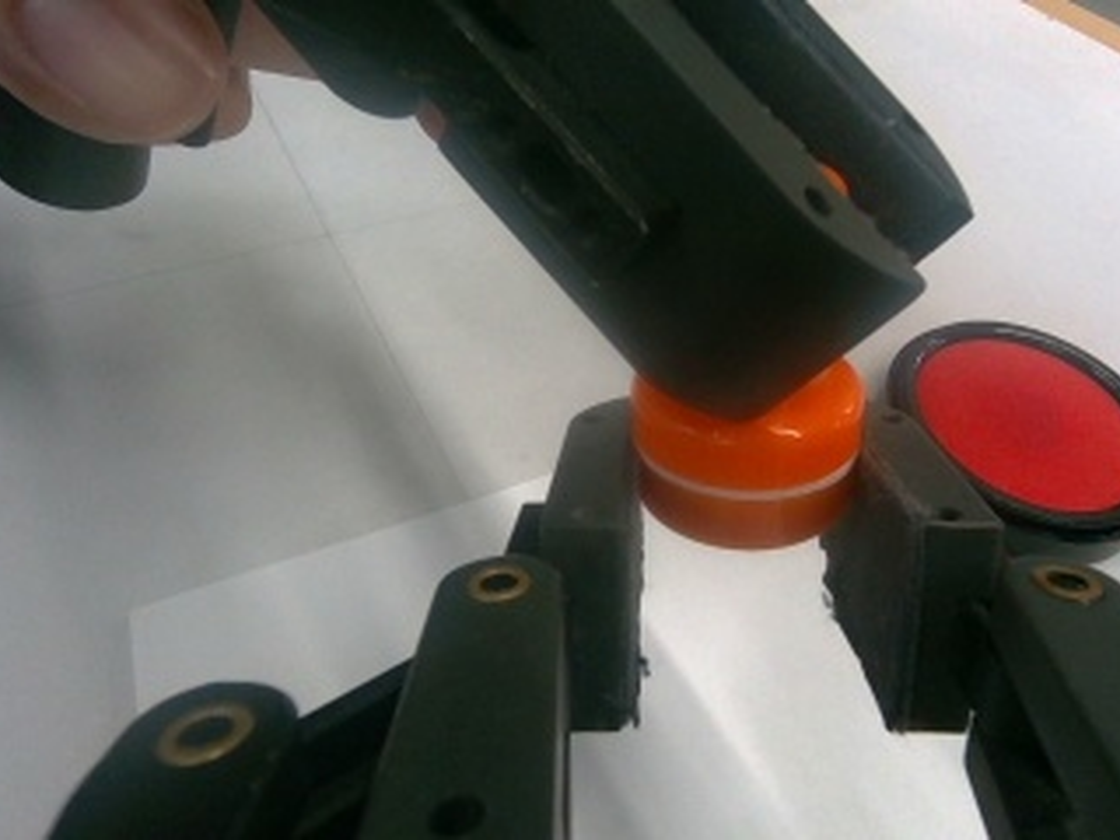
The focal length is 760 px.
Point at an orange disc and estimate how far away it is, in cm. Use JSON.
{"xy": [747, 481], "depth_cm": 6.8}
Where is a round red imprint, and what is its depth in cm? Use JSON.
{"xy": [1027, 418], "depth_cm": 18.3}
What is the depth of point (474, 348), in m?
0.194
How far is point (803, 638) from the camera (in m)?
0.151
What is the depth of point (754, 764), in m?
0.134
